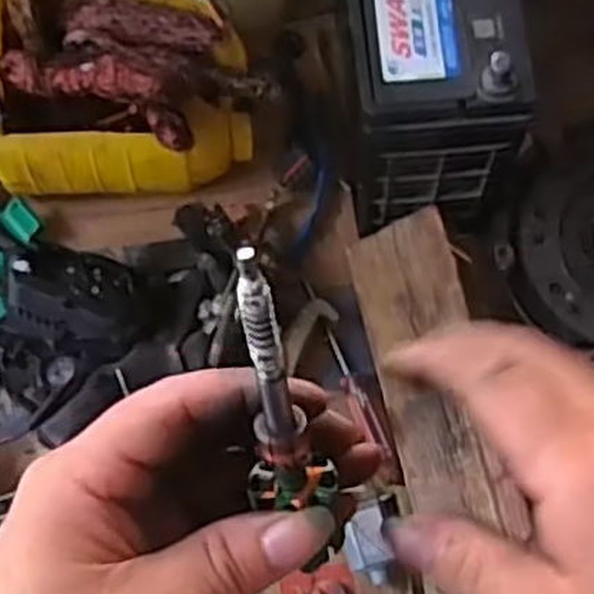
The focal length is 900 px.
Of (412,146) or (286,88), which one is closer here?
(412,146)

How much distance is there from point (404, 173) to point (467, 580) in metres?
0.519

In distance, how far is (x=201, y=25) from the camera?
761 mm

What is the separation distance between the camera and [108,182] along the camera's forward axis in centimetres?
81.6

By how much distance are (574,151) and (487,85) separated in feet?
0.654

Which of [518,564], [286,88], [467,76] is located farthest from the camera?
[286,88]

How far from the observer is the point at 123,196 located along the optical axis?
33.96 inches

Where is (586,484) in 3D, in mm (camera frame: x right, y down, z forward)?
(76, 49, 229)

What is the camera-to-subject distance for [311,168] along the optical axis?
848 millimetres

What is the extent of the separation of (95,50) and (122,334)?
236mm

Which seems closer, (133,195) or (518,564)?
(518,564)

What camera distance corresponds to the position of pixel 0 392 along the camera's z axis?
78.5 centimetres

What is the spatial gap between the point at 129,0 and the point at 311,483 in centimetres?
64.5

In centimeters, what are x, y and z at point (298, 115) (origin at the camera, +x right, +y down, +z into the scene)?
(0.2, -16.3, 86.8)

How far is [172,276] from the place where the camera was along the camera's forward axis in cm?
82.3

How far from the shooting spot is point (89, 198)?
0.863 metres

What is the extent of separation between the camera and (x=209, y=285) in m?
0.786

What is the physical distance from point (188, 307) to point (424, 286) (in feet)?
0.667

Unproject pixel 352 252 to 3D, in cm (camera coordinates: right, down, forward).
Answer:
(4.9, -3.6, 79.7)

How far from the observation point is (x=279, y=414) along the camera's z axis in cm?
23.6

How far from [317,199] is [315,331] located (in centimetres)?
12.9

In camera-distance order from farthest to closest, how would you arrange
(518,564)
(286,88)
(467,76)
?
1. (286,88)
2. (467,76)
3. (518,564)
